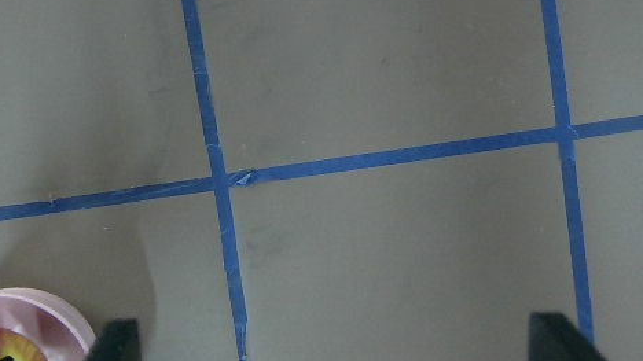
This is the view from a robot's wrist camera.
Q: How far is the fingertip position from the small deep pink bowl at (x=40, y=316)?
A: 315 mm
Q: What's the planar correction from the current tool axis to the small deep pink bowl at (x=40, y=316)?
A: left by 172 mm / down by 107 mm
